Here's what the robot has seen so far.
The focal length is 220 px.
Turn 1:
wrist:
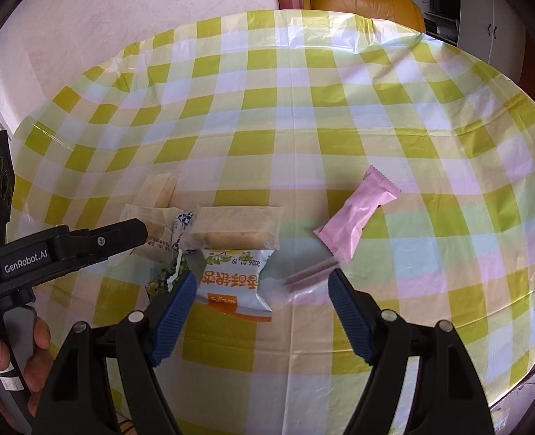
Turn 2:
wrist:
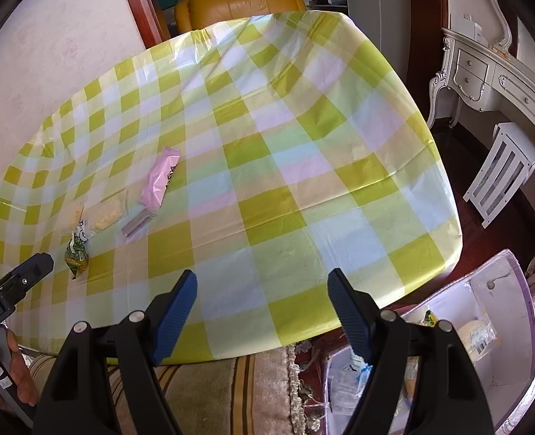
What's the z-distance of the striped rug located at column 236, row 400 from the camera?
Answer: 112 mm
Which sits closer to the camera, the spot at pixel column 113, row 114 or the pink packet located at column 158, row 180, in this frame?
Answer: The pink packet located at column 158, row 180
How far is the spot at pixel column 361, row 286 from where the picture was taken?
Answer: 159 mm
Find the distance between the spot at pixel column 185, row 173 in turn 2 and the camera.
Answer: 272 mm
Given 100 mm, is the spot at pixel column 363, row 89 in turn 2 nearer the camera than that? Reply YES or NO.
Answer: NO
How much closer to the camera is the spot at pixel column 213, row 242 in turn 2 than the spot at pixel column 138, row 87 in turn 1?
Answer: 150 mm
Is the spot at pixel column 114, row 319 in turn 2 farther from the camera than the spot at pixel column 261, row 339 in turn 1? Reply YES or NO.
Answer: YES
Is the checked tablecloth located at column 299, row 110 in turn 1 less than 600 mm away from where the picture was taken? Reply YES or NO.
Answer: YES
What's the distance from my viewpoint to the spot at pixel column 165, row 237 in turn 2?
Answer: 219 mm
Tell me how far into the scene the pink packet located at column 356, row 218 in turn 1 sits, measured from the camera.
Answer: 162 mm
